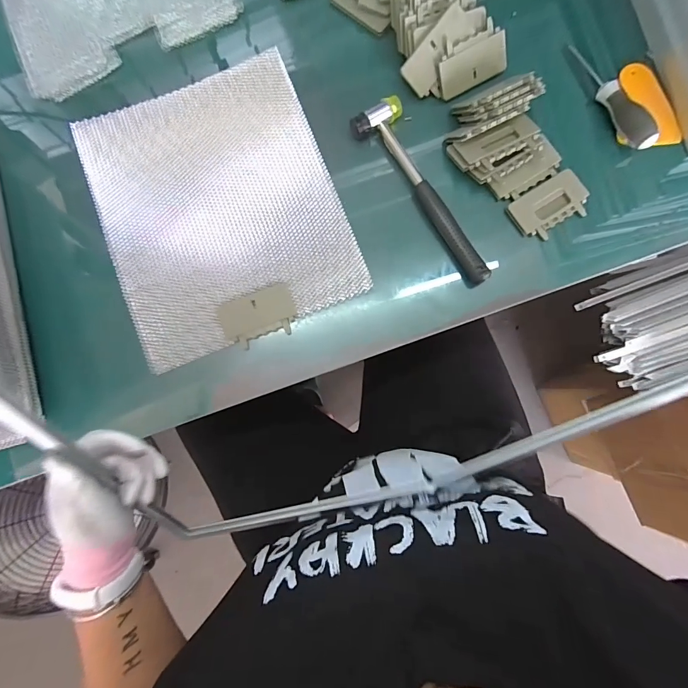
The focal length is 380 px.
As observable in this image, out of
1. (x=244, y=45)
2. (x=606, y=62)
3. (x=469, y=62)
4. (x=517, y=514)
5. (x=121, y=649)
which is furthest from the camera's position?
(x=244, y=45)

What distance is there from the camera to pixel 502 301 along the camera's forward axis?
449 millimetres

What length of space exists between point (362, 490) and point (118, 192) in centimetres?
44.6

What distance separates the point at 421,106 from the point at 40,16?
48.7cm

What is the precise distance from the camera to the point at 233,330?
43.7 cm

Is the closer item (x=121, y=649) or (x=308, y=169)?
(x=121, y=649)

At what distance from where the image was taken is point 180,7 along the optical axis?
465 mm

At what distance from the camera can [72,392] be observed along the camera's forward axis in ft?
1.55

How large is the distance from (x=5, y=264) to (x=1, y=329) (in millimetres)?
88

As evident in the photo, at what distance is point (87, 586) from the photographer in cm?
31.2

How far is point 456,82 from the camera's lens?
1.474 feet

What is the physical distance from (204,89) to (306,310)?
12.26 inches

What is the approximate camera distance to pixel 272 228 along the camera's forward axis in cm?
45.1

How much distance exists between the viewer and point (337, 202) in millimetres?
443

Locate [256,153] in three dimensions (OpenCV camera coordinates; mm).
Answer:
(-108, -233, 457)

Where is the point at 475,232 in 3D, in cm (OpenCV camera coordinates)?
(24.0, -20.5, 69.7)

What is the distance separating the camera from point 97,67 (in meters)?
0.46

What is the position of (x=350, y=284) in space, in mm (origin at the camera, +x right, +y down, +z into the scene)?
(8, -69, 440)

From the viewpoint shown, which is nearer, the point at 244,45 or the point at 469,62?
the point at 469,62

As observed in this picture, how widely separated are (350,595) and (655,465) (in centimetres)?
63.1

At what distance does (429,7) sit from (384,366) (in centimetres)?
45.6

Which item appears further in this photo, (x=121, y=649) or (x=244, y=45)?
(x=244, y=45)

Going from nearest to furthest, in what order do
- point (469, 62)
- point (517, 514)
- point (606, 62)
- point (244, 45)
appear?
point (517, 514) < point (469, 62) < point (606, 62) < point (244, 45)
